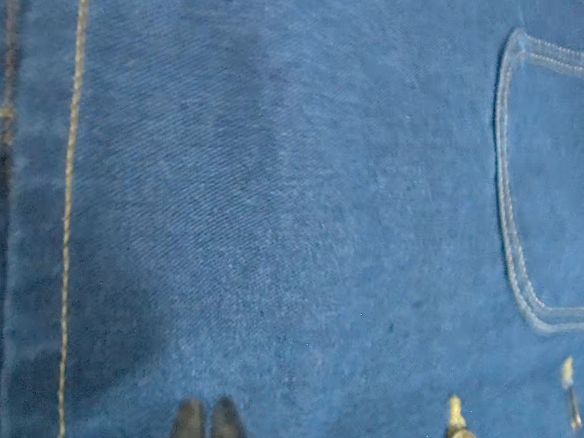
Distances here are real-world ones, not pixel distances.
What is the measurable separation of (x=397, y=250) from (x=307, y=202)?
44 mm

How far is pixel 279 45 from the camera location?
12.4 cm

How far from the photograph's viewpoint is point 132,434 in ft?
0.343

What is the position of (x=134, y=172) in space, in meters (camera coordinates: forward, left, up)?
(0.103, 0.042, 0.012)

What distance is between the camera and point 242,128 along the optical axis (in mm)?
117

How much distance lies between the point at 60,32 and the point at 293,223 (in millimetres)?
82

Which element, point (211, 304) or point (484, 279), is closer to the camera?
point (211, 304)

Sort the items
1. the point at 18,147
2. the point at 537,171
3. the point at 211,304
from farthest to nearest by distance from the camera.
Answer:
the point at 537,171, the point at 211,304, the point at 18,147

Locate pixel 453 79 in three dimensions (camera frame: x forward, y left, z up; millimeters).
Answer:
(183, -63, 54)

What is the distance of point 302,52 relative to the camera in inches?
5.10

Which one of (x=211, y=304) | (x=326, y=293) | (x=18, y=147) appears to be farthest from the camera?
(x=326, y=293)

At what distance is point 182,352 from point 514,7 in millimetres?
209

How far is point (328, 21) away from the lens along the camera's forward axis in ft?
0.452

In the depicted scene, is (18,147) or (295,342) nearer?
(18,147)

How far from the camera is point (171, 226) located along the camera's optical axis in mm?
108

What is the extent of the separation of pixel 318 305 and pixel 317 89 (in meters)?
0.063

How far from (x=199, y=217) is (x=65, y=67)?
0.169ft

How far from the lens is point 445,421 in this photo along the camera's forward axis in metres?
0.176

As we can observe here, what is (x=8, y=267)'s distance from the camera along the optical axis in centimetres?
9.0

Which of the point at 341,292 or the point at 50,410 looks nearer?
the point at 50,410

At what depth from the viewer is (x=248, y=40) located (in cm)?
11.7

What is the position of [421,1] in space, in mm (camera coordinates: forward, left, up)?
(172, -49, 80)

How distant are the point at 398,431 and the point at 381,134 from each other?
0.098m
